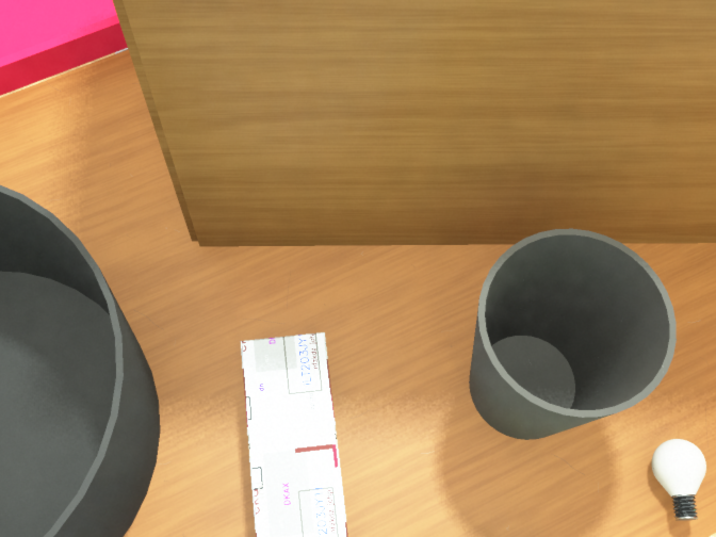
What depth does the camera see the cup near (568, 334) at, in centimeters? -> 49.9 centimetres
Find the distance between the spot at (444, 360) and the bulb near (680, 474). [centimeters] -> 13.5 centimetres
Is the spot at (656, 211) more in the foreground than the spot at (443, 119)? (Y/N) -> N
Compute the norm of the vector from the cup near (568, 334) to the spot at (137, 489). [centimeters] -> 23.9 centimetres
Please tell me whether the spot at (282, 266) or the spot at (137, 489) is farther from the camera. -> the spot at (282, 266)
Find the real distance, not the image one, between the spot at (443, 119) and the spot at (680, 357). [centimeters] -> 21.6 centimetres
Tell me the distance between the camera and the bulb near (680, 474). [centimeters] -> 47.4 centimetres
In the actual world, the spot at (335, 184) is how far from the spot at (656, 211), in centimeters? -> 17.9 centimetres
